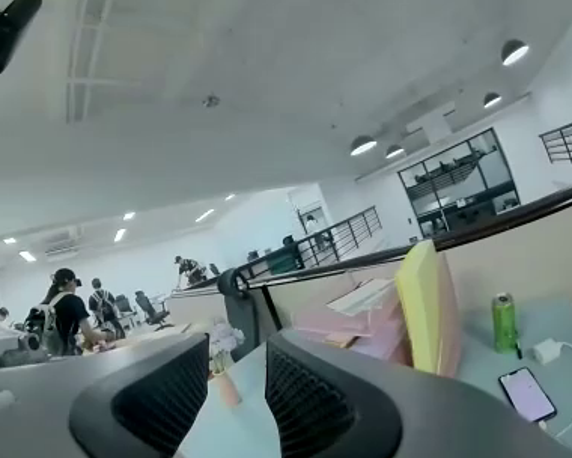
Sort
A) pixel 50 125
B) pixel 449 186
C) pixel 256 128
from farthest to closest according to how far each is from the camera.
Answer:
pixel 449 186
pixel 256 128
pixel 50 125

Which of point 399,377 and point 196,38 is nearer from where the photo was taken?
point 399,377

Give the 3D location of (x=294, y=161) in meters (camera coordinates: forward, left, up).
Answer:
(4.567, -0.192, 1.370)

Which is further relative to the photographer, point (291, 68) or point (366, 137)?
point (366, 137)

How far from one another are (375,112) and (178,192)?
4.791 m

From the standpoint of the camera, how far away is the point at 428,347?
411 millimetres

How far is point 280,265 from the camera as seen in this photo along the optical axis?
3917 mm

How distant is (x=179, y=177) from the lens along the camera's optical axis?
286.7cm

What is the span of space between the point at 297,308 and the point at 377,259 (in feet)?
1.682

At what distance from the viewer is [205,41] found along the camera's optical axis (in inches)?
78.55

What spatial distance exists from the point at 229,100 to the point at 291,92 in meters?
1.086

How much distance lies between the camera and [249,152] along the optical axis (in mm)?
3731

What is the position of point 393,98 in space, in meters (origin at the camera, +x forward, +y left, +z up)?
(4.662, -2.551, 2.907)

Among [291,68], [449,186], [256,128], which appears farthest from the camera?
[449,186]

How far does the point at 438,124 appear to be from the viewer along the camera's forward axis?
5.073 meters

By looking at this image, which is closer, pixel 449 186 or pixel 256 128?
pixel 256 128

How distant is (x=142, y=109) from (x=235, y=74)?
139.6 cm

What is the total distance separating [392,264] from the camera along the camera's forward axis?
2.353 ft

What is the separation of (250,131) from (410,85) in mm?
3720

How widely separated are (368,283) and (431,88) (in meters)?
6.161

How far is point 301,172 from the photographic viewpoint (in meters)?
4.742

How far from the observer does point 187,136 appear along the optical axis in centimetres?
292.7

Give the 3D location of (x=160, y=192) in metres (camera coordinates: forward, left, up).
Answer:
(2.672, 1.656, 0.497)
